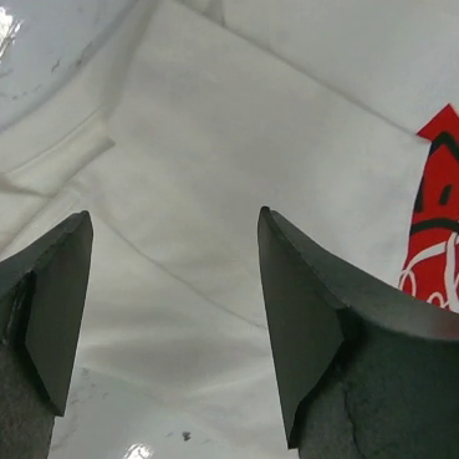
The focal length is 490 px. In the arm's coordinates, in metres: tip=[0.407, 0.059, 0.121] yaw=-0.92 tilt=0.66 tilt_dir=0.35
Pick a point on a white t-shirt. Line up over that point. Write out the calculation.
White t-shirt: at (231, 125)
Where the gripper would land: (127, 148)
Gap right in the image ≈ 0.055 m
Gap up in the image ≈ 0.010 m
Image right, in the arm's axes = (cos(yaw), sin(yaw)) = (cos(-0.92), sin(-0.92)) = (0.606, -0.796)
Image up, in the arm's axes = (-sin(yaw), cos(yaw)) = (0.796, 0.606)
Move = gap right * image right + gap up * image up = 0.055 * (0.606, -0.796) + 0.010 * (0.796, 0.606) = (0.041, -0.038) m
Target = tip + move = (0.407, 0.059) + (0.041, -0.038) = (0.448, 0.021) m
Length of the move = sqrt(0.041^2 + (-0.038)^2) = 0.056 m
Lined up before the move (within 0.02 m)? 0.056 >= 0.02, so no
